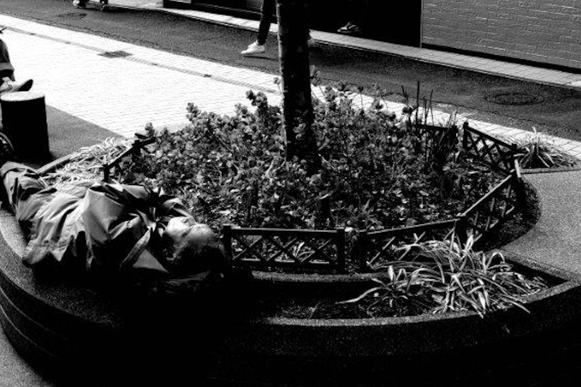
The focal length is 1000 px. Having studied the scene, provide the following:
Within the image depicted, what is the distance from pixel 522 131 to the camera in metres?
9.71

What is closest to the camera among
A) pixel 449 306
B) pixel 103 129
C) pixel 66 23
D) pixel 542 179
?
pixel 449 306

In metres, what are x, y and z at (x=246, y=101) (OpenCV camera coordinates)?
(-0.49, -1.01, 11.08)

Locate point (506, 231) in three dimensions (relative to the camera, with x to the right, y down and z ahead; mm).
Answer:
(1177, 208, 5649)

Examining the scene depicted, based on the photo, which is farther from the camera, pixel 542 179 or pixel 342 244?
pixel 542 179

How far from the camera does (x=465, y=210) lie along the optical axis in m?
5.56

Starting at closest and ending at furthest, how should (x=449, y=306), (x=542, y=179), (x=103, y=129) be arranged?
(x=449, y=306), (x=542, y=179), (x=103, y=129)

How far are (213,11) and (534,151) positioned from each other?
1134 centimetres

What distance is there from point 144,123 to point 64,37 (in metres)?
5.88

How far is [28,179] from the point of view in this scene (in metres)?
5.94

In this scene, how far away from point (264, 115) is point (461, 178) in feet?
5.21

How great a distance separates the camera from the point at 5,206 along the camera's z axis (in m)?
6.10

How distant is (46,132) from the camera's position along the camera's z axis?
902 centimetres

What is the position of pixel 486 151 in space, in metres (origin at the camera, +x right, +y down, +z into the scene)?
(1.27, -0.28, 6.69)

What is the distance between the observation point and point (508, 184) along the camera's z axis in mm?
5595

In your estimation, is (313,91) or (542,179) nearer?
(542,179)

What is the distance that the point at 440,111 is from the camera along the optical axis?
10.4 meters

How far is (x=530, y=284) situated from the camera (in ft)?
16.1

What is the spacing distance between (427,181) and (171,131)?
2.17 metres

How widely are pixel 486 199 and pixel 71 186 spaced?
7.57 ft

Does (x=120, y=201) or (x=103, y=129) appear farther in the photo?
(x=103, y=129)

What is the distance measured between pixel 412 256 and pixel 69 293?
1.73m

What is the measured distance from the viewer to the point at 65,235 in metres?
4.87
